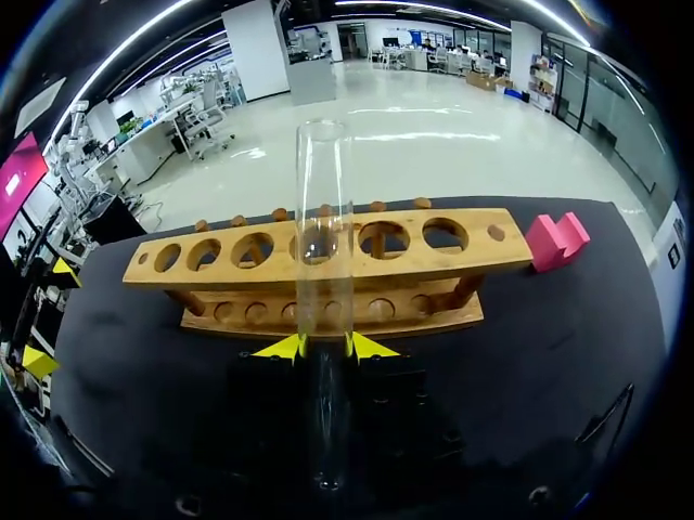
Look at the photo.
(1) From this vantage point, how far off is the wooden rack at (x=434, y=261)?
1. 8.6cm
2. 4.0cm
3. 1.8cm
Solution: 1
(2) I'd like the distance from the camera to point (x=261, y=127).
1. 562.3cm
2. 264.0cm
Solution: 2
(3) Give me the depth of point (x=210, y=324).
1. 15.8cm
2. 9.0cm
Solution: 1
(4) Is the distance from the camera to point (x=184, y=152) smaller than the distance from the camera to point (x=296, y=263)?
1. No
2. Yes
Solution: 1
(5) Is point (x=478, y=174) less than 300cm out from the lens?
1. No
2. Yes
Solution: 2
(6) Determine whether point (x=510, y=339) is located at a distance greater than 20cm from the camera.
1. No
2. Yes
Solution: 1
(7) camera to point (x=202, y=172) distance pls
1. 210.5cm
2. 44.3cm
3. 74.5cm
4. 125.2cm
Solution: 1
